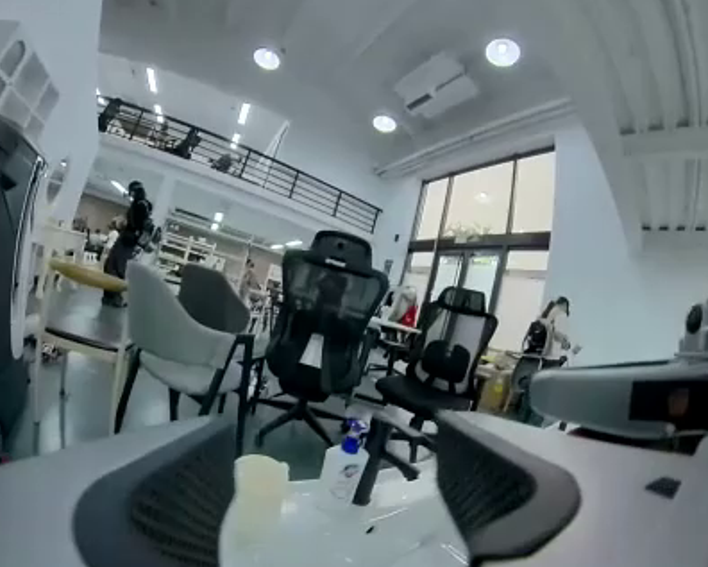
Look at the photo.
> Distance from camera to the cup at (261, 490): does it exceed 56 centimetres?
no
